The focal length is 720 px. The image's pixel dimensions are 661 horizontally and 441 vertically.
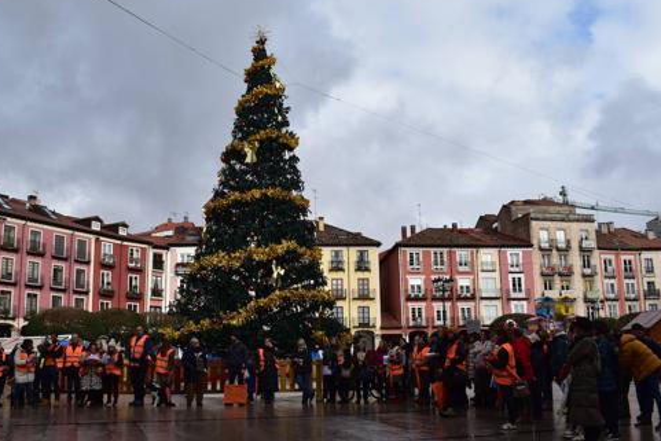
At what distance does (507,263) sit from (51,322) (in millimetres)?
44287

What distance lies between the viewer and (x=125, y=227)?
2755 inches

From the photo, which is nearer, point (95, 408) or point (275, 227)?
point (95, 408)

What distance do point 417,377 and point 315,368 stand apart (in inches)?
114

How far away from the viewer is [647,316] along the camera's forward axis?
35.2 metres

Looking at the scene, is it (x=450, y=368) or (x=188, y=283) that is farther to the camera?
(x=188, y=283)

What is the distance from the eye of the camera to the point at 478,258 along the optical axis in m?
73.0

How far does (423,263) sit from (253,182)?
163 feet

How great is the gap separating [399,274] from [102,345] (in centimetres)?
5523

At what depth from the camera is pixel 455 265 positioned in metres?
72.0

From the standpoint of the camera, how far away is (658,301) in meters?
76.6

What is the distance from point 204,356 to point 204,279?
4936mm

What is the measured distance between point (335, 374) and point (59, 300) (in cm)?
4982

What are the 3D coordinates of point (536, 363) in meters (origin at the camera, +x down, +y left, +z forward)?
(2.76, -3.97, 13.92)

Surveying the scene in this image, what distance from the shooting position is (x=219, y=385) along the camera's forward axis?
22345 millimetres

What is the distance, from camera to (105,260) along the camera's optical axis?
65983 mm

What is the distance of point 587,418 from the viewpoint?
855cm

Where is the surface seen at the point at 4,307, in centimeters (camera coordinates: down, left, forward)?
(689, 2591, 5606)

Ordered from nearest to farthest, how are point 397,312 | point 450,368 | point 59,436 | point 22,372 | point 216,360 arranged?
point 59,436 → point 450,368 → point 22,372 → point 216,360 → point 397,312

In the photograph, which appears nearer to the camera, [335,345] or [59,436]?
[59,436]

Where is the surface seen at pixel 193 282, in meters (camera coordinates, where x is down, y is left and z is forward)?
(1.93, 4.30, 22.22)

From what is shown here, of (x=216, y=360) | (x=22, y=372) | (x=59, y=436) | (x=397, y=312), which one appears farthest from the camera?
(x=397, y=312)

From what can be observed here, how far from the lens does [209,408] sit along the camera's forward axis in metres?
16.0
